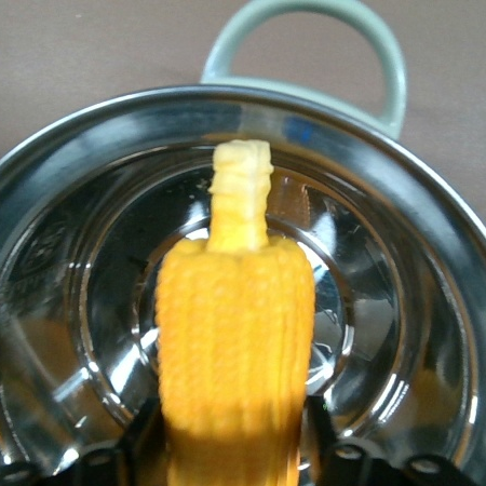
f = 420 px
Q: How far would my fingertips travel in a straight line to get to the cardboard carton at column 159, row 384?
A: I can't see the cardboard carton here.
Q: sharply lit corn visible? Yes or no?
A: Yes
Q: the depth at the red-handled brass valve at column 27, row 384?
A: There isn't a red-handled brass valve in this view.
